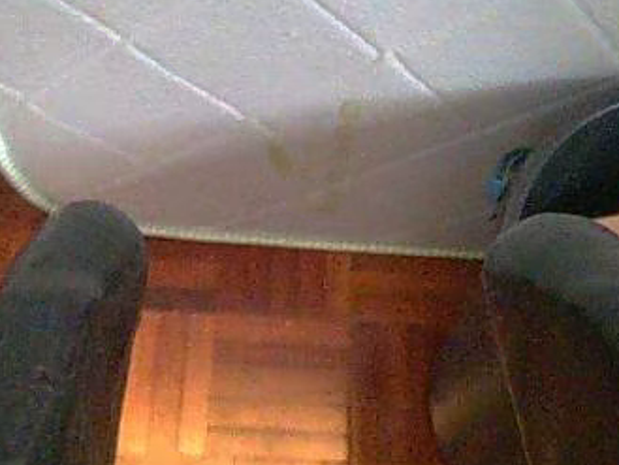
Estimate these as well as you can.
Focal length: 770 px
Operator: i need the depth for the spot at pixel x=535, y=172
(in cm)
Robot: Approximately 49.1 centimeters
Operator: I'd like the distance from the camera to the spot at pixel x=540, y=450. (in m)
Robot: Approximately 0.093 meters
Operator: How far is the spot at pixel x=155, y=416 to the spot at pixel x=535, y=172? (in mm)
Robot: Approximately 412 millimeters
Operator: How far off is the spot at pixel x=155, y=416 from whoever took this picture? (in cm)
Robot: Approximately 70.8 centimeters
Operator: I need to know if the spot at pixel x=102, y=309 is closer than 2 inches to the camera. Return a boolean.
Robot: False
